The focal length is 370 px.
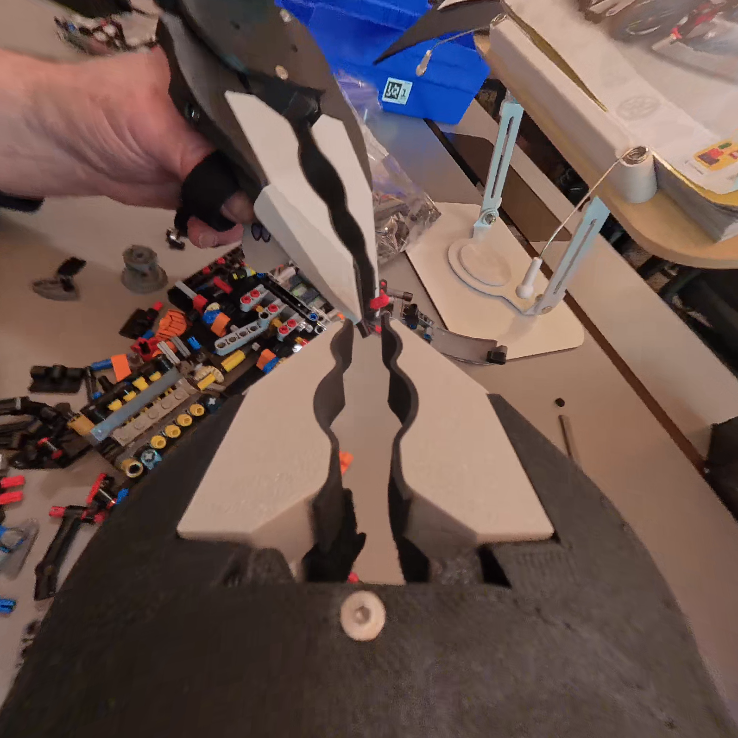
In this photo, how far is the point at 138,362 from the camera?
236 mm

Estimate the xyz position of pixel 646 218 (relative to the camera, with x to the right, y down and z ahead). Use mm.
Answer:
(156, -86, 208)

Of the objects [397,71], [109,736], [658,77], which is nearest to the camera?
[109,736]

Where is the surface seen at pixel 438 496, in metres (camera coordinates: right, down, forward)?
(0.013, 0.023, 0.070)

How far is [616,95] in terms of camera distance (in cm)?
22.2

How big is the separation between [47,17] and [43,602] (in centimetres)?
60.9

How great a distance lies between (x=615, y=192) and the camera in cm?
22.1

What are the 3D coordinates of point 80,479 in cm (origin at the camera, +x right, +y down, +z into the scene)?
(-15.3, 5.8, 19.9)

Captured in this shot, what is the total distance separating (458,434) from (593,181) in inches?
9.25

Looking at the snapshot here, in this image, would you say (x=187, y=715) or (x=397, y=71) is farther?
(x=397, y=71)

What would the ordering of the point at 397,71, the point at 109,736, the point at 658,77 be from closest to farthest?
the point at 109,736 → the point at 658,77 → the point at 397,71

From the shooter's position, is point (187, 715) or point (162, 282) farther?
point (162, 282)

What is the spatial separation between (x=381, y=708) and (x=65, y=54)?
1.992ft

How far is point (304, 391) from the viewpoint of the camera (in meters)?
0.10

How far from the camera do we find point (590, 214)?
263 mm

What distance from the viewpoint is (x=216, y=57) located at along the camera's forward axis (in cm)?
14.5

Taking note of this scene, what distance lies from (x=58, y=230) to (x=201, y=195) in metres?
0.20

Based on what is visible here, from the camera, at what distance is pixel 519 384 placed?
0.33 meters

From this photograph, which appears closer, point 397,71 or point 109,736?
point 109,736

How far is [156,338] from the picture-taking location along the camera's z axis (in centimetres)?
24.5

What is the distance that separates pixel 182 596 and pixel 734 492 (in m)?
0.43

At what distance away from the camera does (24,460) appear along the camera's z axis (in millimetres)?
192

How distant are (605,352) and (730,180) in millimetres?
246
